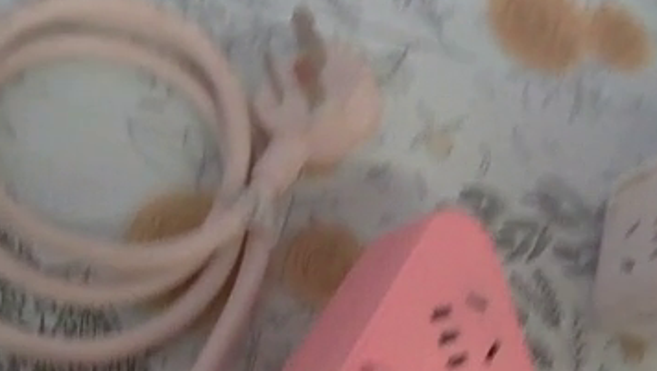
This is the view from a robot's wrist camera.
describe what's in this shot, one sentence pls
A blurry view of a coiled pale pink power cable with its plug, a bright pink wedge-shaped block with socket slots, and part of a whitish object at the right edge, all on a pale patterned surface.
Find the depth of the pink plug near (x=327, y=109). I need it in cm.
23.0 cm
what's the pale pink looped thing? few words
a coiled power cable
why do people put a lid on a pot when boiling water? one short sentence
It traps heat so the water boils faster.
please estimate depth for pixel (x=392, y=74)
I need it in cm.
28.4 cm
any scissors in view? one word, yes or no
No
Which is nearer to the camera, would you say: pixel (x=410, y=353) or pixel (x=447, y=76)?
pixel (x=410, y=353)
